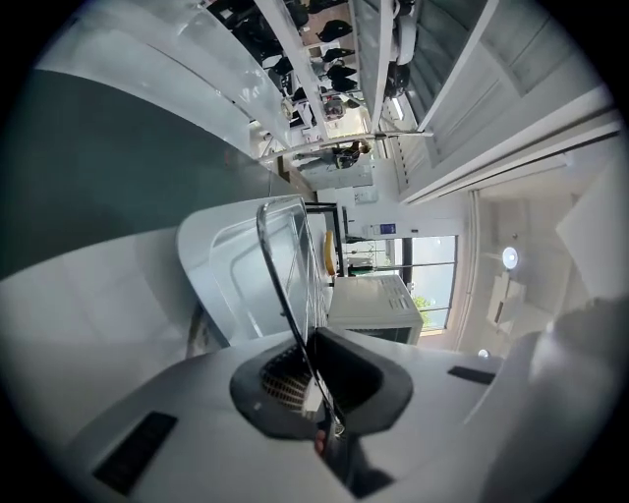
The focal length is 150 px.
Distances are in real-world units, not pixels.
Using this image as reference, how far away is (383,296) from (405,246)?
4451 mm

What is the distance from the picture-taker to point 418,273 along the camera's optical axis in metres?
4.090

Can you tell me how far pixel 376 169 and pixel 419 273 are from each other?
11.186ft

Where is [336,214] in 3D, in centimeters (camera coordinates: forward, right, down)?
(146.8, 24.6, -41.5)

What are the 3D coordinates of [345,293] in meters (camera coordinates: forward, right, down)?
(0.493, 0.113, 0.129)

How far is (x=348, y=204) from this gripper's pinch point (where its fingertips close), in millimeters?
4229

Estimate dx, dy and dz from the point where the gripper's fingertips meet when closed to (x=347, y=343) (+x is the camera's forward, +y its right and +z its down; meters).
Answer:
(-0.034, 0.012, -0.004)

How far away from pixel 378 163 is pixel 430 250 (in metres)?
3.022

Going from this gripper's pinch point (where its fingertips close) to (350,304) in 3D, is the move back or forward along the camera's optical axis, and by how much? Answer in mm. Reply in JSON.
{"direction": "forward", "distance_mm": 324}

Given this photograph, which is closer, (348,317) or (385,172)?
(348,317)

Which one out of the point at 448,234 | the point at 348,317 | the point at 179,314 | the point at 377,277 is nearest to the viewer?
the point at 179,314

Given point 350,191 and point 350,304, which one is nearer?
point 350,304

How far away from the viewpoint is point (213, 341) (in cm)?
8.0

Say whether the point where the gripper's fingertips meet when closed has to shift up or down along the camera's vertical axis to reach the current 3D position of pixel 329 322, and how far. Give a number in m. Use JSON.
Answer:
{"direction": "down", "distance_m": 0.127}

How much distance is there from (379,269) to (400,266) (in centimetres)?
65.8

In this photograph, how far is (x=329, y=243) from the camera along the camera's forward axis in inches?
18.03

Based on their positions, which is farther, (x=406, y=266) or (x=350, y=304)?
(x=406, y=266)

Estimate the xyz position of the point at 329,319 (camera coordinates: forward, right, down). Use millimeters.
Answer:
(383, 47, 175)

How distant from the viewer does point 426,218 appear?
3.624 meters

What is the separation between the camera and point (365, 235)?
415.9 cm

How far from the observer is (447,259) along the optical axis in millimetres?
3751

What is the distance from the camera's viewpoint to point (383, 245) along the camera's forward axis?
13.696ft

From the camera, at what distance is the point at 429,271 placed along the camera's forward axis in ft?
13.035

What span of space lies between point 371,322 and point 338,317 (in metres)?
0.090

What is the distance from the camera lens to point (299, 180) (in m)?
3.092

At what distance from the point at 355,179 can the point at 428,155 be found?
6.278 ft

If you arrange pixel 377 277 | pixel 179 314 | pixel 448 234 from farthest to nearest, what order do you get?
pixel 448 234
pixel 377 277
pixel 179 314
